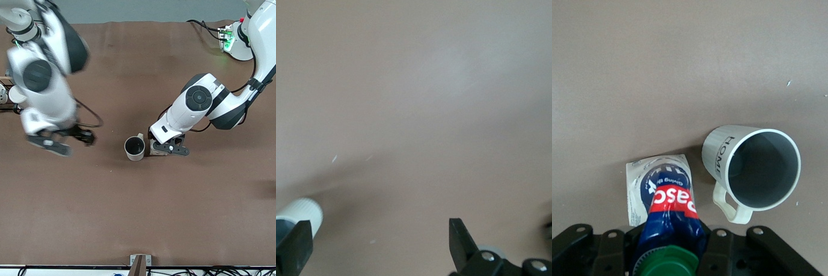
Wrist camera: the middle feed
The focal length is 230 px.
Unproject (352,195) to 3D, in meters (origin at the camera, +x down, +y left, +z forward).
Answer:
(0.112, 0.121, 0.449)

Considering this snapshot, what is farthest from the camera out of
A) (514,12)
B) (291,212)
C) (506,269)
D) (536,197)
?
(536,197)

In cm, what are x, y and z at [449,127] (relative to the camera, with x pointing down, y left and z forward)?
(-2.1, -6.8, 45.6)

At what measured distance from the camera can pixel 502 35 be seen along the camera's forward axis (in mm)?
449

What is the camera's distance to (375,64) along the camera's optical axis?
430 millimetres

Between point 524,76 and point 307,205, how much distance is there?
47.6 centimetres

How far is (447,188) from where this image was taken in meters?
0.47

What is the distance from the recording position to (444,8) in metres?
0.43

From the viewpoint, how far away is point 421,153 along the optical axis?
0.46m

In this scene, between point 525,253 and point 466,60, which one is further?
point 525,253

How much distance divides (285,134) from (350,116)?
13.0cm

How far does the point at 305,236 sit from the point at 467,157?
0.37 meters

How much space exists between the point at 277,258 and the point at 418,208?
37.4 centimetres

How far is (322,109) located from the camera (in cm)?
42.7

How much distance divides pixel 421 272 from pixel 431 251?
0.165 ft

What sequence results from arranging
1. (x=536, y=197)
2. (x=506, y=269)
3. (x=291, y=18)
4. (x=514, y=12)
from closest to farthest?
(x=506, y=269)
(x=291, y=18)
(x=514, y=12)
(x=536, y=197)

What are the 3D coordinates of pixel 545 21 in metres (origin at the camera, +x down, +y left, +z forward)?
(-0.220, -0.246, 0.455)

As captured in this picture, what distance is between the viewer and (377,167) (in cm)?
44.9

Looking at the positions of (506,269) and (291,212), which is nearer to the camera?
(506,269)

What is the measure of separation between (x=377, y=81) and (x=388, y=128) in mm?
90

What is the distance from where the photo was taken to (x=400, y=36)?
1.410ft

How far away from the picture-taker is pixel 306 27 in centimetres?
41.0

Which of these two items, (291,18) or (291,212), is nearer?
(291,212)
